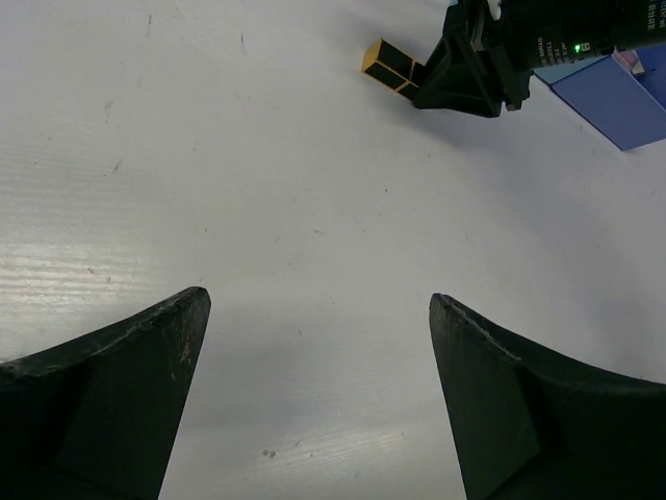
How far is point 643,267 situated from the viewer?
54.7cm

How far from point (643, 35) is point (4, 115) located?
0.370 metres

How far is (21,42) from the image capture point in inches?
9.29

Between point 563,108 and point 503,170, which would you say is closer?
point 503,170

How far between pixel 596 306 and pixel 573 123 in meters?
0.228

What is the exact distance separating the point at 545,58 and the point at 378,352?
24.1 cm

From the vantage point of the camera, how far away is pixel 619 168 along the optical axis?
549 millimetres

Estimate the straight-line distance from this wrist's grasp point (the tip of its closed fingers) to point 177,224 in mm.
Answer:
155

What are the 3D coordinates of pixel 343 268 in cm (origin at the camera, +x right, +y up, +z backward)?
(0.9, -1.1, -32.2)

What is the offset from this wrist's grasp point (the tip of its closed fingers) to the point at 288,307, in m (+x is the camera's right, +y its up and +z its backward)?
(-0.026, -0.022, -0.147)

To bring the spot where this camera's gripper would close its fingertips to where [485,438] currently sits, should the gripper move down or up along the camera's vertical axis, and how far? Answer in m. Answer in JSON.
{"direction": "down", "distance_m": 0.026}

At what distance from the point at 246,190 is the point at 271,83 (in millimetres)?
88

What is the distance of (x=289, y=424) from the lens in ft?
0.937

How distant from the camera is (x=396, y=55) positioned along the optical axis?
348 mm

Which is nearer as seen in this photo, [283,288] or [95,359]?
[95,359]

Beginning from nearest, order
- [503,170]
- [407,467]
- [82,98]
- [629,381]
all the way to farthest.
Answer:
[629,381] → [82,98] → [407,467] → [503,170]

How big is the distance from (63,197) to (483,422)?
250 millimetres

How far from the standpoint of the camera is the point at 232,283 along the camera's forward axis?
0.279 meters

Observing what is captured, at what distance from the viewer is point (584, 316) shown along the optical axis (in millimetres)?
469

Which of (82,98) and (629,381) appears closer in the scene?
(629,381)

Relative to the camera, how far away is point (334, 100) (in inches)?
13.28

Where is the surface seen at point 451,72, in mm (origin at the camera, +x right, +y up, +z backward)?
(90, 138, -310)

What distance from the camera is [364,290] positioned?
1.079 feet

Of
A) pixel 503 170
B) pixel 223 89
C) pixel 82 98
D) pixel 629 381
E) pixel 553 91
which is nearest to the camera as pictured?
pixel 629 381

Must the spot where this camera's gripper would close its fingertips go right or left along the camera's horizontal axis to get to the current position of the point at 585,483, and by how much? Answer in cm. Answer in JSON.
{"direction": "right", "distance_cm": 4.5}

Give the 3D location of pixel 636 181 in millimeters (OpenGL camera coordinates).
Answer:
(425, 101, -566)

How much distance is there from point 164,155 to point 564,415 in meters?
0.267
